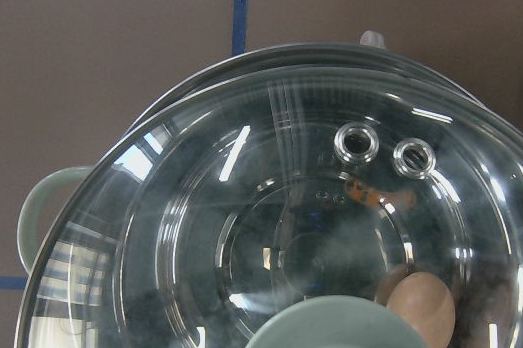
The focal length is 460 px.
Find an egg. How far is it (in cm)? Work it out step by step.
Position in the image: (421, 297)
Edges: (402, 280), (452, 334)
Apparent size = √((452 - 402)² + (334 - 280)²) = 74 px
Actual size ≈ 3.8 cm
Distance = focal length · actual size / apparent size = 460 · 3.8 / 74 = 23.6 cm
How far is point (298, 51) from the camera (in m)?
0.19
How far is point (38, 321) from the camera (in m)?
0.19
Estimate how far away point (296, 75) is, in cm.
18.7
